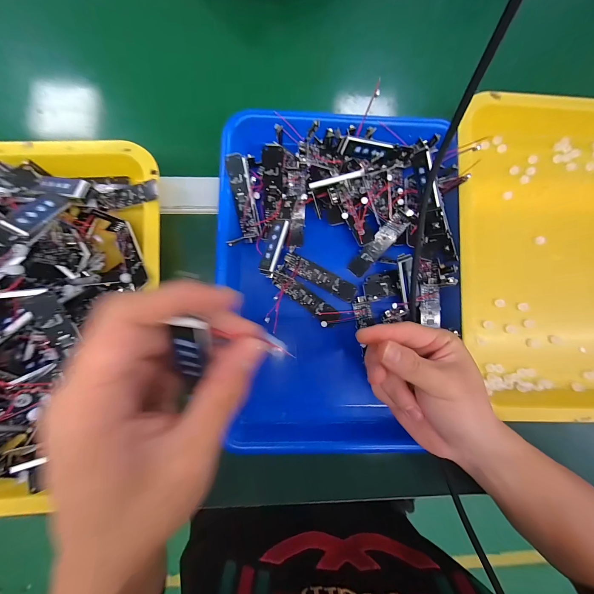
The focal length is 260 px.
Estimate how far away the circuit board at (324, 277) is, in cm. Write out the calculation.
Edge pixels: (283, 258), (355, 296)
True size ≈ 8.3 cm
Size in the image = sqrt((355 - 283)^2 + (296 - 258)^2) = 81 px
Depth = focal length * true size / size in the image = 260 * 8.3 / 81 = 26.6 cm
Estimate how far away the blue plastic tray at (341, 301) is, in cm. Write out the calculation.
Edge pixels: (337, 113), (337, 454)
True size ≈ 33.6 cm
Size in the image = 454 - 113 = 341 px
Depth = focal length * true size / size in the image = 260 * 33.6 / 341 = 25.6 cm
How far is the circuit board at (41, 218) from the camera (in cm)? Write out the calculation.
Edge pixels: (17, 229), (59, 195)
True size ≈ 4.3 cm
Size in the image = sqrt((59 - 17)^2 + (229 - 195)^2) = 54 px
Depth = focal length * true size / size in the image = 260 * 4.3 / 54 = 20.7 cm
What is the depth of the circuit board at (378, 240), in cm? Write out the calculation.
Edge pixels: (411, 210), (351, 271)
True size ≈ 8.8 cm
Size in the image = sqrt((411 - 351)^2 + (271 - 210)^2) = 86 px
Depth = focal length * true size / size in the image = 260 * 8.8 / 86 = 26.6 cm
